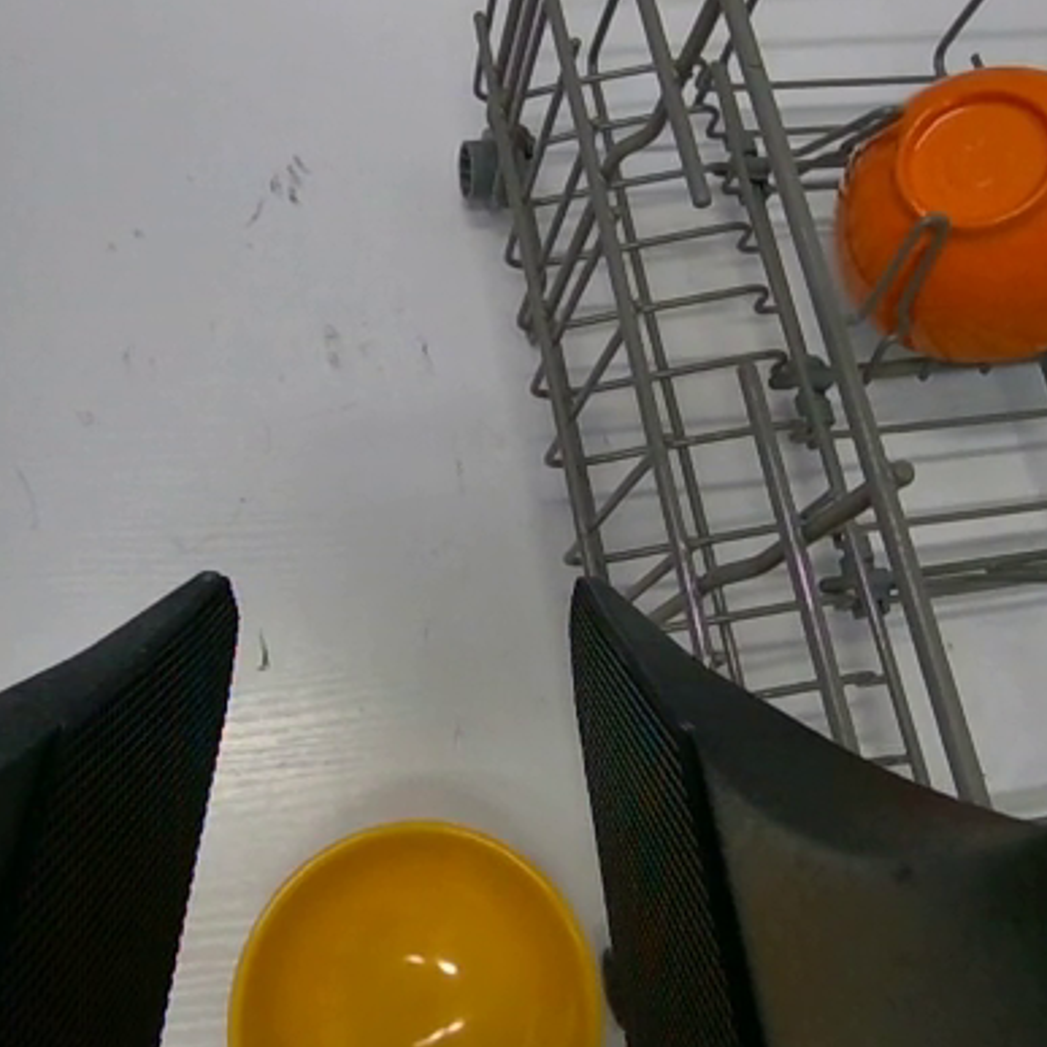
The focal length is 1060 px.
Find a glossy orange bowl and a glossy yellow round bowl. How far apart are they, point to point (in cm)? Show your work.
Glossy orange bowl: at (1042, 182), depth ≈ 36.4 cm
Glossy yellow round bowl: at (417, 978), depth ≈ 35.4 cm
Offset across the image ≈ 34.7 cm
Depth offset = 36.4 - 35.4 = 1.0 cm
Total distance = sqrt(offset across the image^2 + depth offset^2) = sqrt(34.7^2 + 1.0^2) = 34.7 cm
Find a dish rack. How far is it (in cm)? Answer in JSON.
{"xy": [734, 480], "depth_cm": 43.8}
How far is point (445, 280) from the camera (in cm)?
46.3
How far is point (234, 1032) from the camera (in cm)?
31.5
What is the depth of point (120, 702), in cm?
9.9
